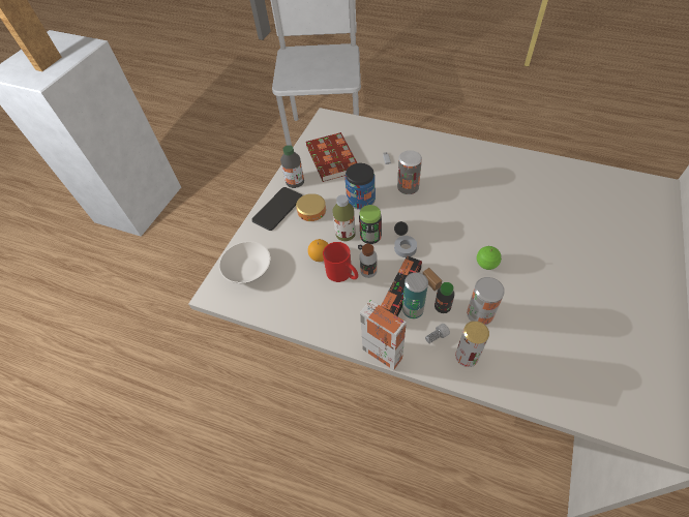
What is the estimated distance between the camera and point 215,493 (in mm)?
1585

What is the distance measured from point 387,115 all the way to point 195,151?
1186mm

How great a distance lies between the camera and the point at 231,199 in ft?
7.978

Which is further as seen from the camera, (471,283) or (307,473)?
(307,473)

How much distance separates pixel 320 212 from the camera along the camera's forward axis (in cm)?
128.0

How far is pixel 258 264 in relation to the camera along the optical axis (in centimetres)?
121.7

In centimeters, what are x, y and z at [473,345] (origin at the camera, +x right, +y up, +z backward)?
(26.9, -18.2, -91.7)

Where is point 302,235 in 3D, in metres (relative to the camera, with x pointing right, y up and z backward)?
(-0.119, 0.066, -1.272)

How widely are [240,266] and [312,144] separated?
50.2 centimetres

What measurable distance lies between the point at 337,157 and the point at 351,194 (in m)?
0.210

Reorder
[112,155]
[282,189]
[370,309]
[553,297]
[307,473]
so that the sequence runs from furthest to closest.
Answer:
[112,155] > [307,473] > [282,189] > [553,297] > [370,309]

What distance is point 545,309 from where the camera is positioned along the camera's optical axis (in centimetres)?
108.4

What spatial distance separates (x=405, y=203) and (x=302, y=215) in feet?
1.002

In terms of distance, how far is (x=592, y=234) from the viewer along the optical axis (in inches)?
47.63

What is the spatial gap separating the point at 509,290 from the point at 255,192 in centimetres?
166.6

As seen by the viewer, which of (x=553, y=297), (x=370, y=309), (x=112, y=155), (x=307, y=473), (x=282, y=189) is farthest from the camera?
(x=112, y=155)

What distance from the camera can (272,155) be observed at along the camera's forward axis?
8.592 ft

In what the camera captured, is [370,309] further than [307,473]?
No

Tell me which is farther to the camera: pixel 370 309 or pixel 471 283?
pixel 471 283

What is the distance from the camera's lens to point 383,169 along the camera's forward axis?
1411 millimetres

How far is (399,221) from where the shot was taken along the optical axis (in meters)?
1.233

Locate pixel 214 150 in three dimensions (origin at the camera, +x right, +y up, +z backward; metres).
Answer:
(-0.767, 0.640, -2.675)

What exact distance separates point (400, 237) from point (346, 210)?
17.6 cm
